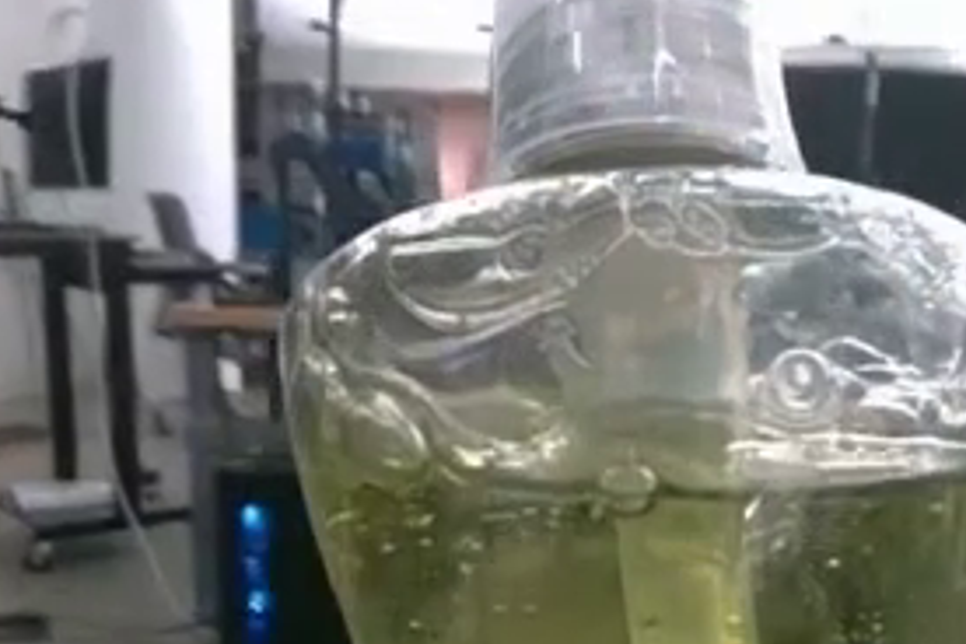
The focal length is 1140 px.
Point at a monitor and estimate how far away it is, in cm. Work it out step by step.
Location: (71, 89)
Opposite edges: (68, 64), (68, 187)
Apparent size = 187 - 64 = 123 px
True size ≈ 32.0 cm
Distance = focal length · true size / apparent size = 1140 · 32.0 / 123 = 296.6 cm
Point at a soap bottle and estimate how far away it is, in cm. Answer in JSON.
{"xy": [656, 365], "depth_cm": 7.2}
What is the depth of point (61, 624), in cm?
298.7
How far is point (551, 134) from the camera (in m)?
0.092
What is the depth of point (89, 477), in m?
3.552
